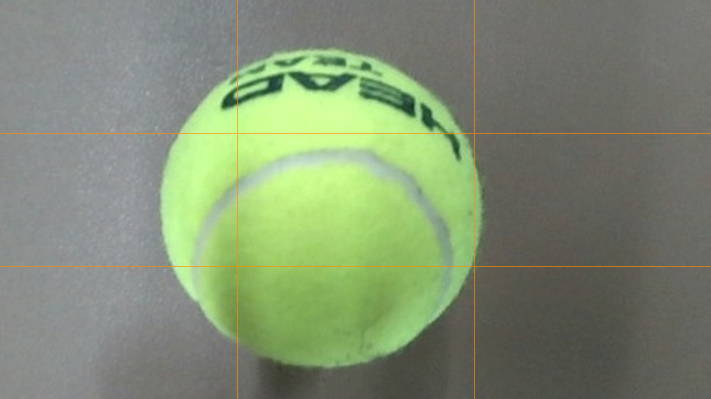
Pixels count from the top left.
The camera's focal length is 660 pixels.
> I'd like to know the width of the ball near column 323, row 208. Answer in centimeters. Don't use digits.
Six centimetres.
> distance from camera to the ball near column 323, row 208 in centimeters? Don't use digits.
Eleven centimetres.
